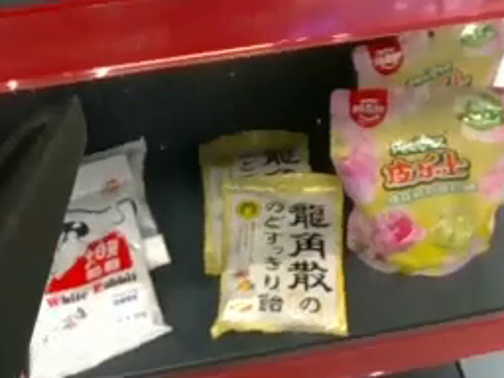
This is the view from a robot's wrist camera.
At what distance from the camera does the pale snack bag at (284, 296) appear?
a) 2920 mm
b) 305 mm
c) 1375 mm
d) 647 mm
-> d)
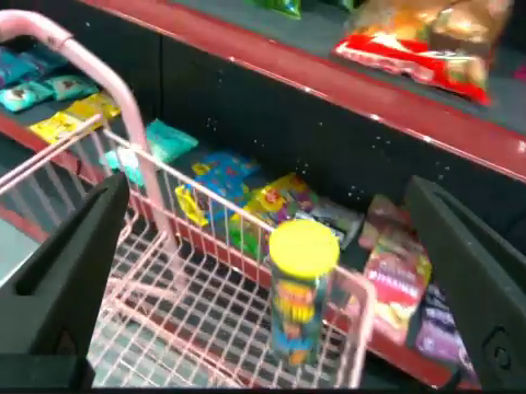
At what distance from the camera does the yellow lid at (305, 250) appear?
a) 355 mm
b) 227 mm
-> a)
